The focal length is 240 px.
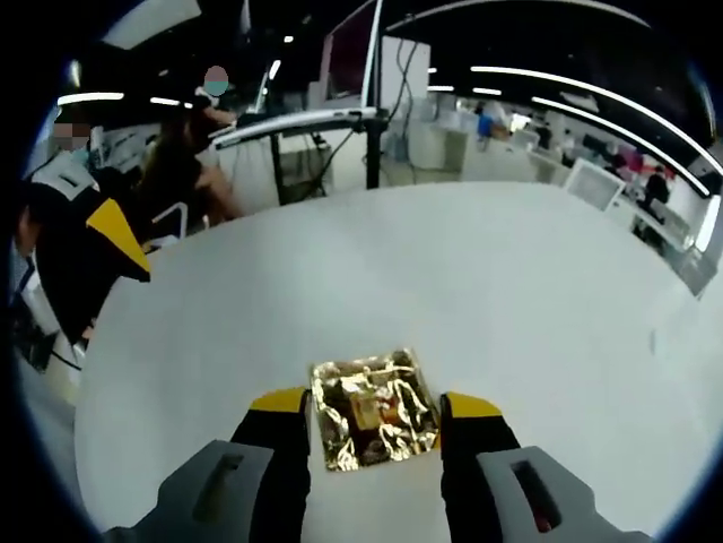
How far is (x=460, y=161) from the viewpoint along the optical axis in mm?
2692

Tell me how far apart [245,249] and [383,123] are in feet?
1.255

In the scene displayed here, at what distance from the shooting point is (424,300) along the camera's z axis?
0.180 metres

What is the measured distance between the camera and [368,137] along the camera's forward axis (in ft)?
1.580

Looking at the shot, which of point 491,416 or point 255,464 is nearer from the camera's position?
point 255,464

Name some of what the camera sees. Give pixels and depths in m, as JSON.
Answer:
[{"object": "white counter", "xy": [453, 272], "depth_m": 0.209}, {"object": "crinkled gold foil packet", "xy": [373, 410], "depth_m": 0.114}]

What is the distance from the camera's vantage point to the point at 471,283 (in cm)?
19.7

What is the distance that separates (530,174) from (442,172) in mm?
1359

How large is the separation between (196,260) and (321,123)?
27.7 cm

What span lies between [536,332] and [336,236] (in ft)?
0.698

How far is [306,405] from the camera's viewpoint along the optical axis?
89mm

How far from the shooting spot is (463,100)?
2825 millimetres

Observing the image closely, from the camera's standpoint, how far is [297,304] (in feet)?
0.567

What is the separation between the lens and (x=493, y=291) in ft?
0.625

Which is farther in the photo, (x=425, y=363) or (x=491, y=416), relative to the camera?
(x=425, y=363)

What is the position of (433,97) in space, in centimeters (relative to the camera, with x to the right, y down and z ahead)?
(86.8, -284.2, 281.7)

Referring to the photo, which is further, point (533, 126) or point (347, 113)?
point (533, 126)

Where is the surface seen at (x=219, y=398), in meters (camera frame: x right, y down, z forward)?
(-0.095, 0.070, 0.109)
